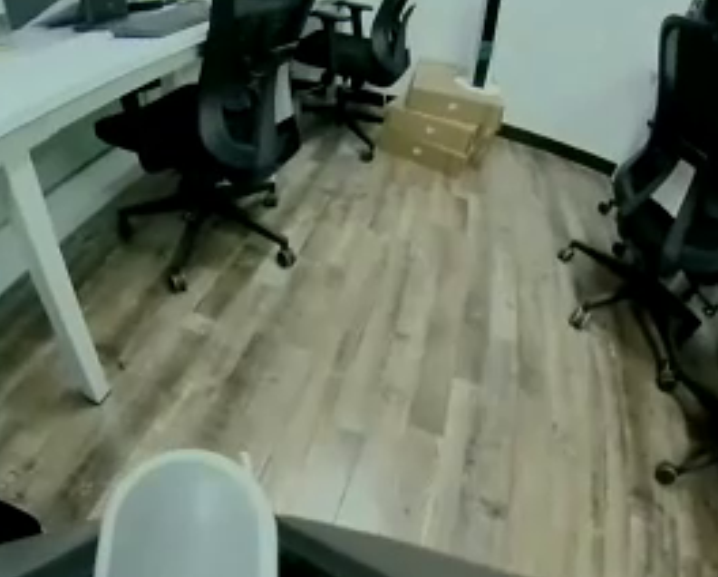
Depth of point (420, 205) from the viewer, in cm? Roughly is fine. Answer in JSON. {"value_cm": 188}
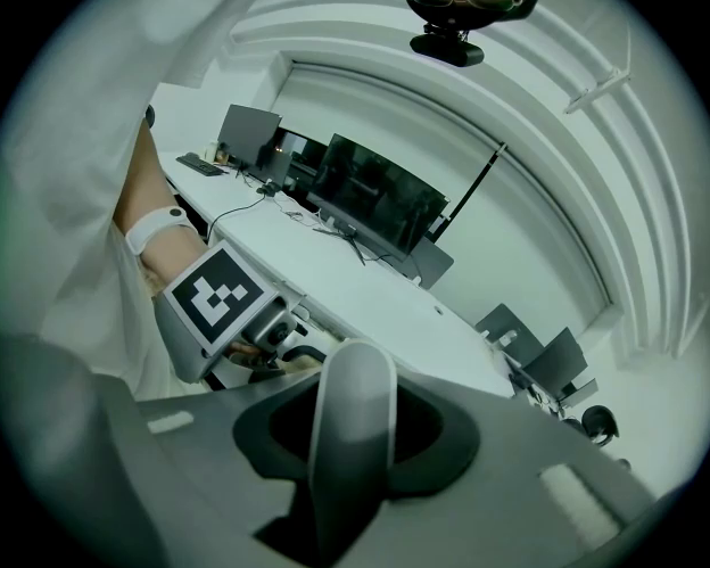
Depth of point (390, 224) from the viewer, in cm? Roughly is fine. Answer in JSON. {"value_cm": 76}
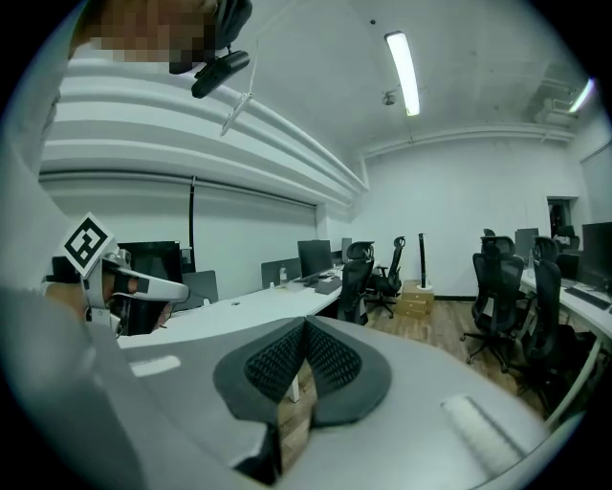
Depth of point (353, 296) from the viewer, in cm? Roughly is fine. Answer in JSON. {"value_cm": 124}
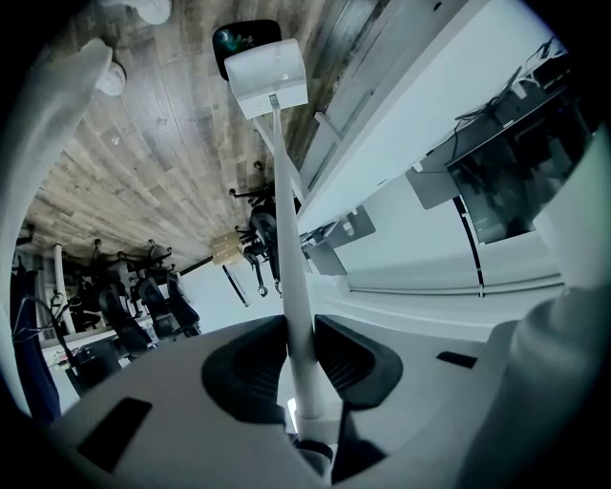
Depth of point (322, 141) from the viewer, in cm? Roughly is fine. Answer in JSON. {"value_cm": 121}
